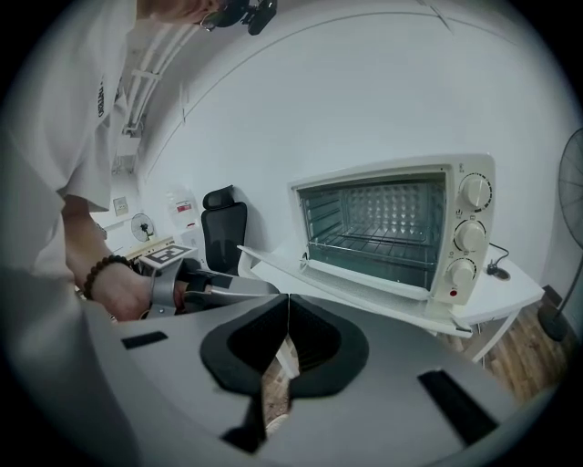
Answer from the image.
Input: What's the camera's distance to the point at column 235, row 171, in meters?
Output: 0.975 m.
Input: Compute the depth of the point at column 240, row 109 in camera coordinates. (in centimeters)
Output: 79.5 cm.
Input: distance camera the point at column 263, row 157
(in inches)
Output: 33.1 in.
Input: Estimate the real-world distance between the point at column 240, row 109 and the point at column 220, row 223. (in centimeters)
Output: 88.4 cm.
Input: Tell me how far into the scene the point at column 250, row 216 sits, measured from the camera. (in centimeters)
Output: 104.4 cm.
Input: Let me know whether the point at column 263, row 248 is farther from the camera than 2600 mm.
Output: No.
